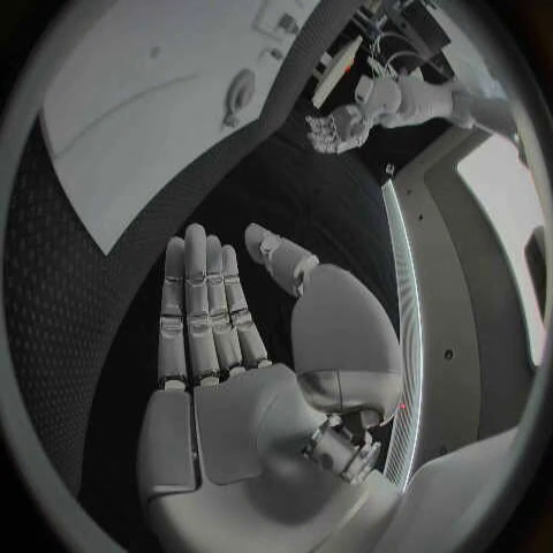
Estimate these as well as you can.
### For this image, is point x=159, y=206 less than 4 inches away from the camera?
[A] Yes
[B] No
[B]

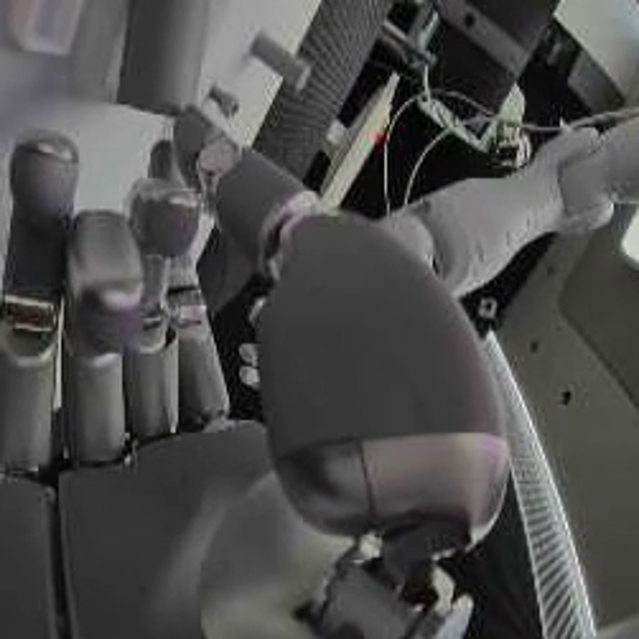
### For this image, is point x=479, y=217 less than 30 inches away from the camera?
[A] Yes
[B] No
[A]

